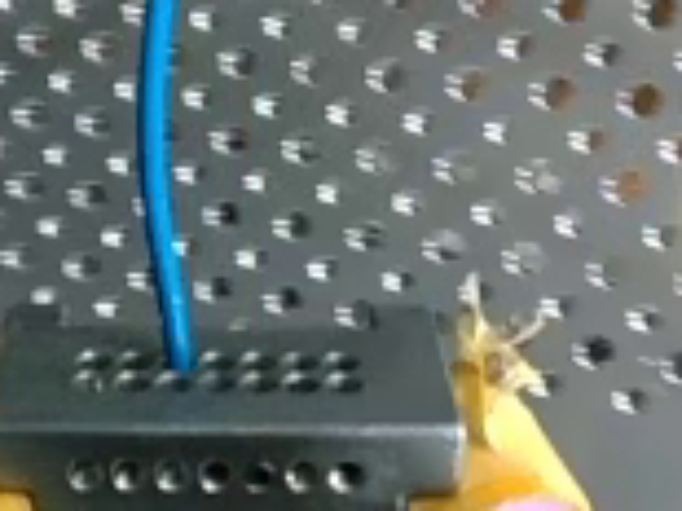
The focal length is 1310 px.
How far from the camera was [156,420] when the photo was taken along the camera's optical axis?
11.1 centimetres

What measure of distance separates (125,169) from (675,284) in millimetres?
144

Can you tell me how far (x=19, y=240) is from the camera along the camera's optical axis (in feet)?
1.199

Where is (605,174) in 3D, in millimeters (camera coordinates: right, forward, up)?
(62, 319, 19)

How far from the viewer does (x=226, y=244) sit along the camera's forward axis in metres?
0.348

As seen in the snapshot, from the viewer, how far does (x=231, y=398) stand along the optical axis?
0.114 meters

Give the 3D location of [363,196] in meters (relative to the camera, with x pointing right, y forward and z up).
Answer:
(0.005, 0.336, 0.015)

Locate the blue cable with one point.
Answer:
(165,55)

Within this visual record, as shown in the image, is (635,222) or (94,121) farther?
(94,121)

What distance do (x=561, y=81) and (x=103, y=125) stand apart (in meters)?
0.122

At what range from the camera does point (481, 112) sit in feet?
1.069

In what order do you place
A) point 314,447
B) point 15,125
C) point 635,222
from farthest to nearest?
point 15,125
point 635,222
point 314,447

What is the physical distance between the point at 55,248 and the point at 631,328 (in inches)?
6.12

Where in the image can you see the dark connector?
(209, 416)

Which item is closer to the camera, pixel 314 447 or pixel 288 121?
pixel 314 447

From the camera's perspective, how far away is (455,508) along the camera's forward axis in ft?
0.375

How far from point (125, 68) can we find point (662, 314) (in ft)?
0.494

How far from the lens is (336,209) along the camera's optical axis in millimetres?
339

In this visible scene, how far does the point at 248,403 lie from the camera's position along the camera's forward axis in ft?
0.374
